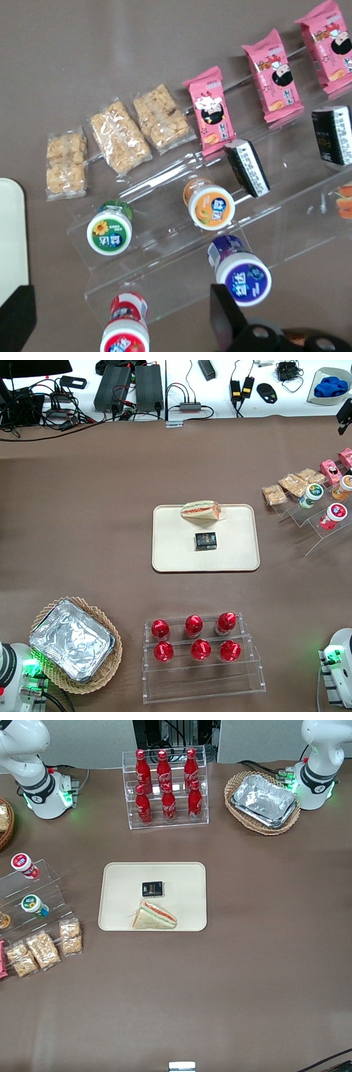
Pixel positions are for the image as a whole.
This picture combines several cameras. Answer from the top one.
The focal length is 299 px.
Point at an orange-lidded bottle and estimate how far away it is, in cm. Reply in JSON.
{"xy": [210, 206], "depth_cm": 36.0}
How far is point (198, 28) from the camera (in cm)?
48.5
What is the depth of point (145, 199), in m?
0.532
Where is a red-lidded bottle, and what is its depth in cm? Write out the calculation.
Pixel: (124, 339)
Edges: (103, 330), (148, 330)
Apparent span = 148 - 103 = 45 px
Physical span ≈ 5.0 cm
Distance from the camera = focal length * physical span / apparent span = 299 * 5.0 / 45 = 33.2 cm
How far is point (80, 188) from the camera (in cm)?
47.3
